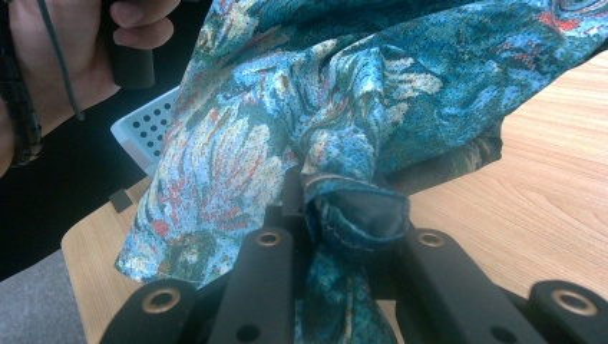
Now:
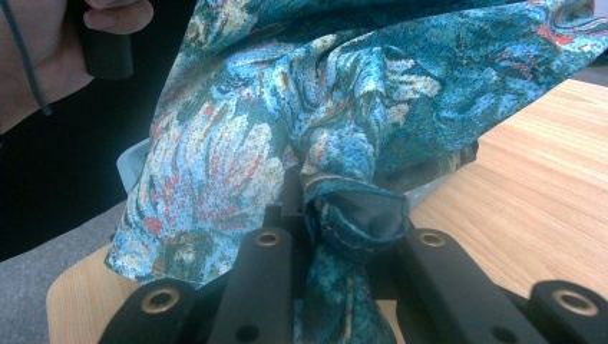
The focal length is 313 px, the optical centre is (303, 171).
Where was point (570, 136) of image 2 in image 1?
hidden
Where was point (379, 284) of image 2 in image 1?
on the gripper
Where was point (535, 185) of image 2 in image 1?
hidden
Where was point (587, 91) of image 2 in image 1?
hidden
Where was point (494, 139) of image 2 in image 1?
hidden
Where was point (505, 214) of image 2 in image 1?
hidden
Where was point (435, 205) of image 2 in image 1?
hidden
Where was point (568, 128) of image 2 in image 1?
hidden
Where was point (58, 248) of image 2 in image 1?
[62, 265]
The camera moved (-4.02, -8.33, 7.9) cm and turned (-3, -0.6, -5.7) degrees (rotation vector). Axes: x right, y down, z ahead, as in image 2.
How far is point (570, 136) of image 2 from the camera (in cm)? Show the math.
Match in image 1: hidden, so can't triangulate
Depth ≈ 31.4 cm
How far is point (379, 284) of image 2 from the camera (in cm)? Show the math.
Match in image 1: it moves with the camera, so can't triangulate
Depth ≈ 7.6 cm
